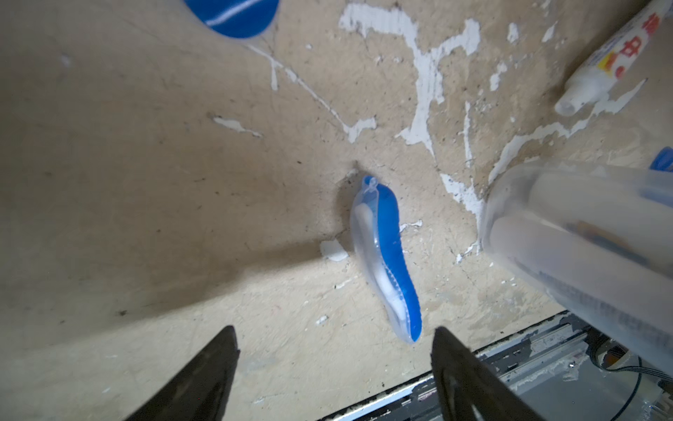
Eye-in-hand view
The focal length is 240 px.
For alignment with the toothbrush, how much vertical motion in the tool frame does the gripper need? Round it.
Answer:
0.01 m up.
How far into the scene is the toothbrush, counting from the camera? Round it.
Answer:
0.12 m.
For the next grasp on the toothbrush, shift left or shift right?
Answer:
Right.
